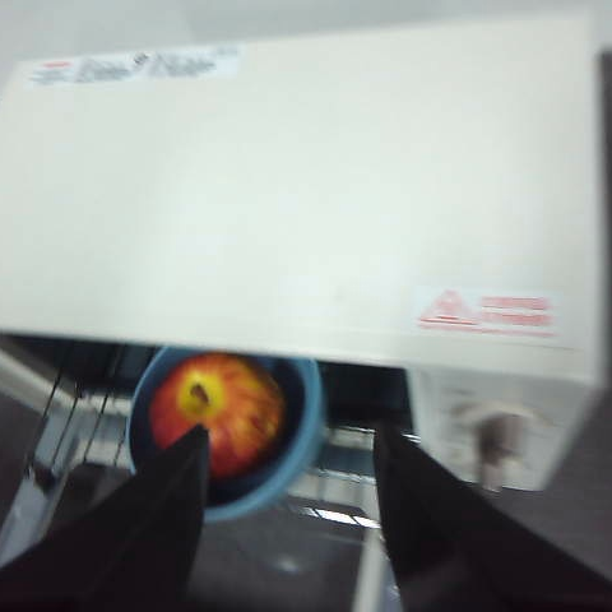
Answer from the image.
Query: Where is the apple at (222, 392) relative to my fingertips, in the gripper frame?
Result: 3.0 centimeters left, 5.9 centimeters down, 12.4 centimeters forward
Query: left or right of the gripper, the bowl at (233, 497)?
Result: left
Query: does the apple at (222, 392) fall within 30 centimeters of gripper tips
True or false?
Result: true
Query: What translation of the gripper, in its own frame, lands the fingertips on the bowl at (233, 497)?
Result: 2.6 centimeters left, 10.7 centimeters down, 11.1 centimeters forward
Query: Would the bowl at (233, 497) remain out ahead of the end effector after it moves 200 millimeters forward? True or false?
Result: false
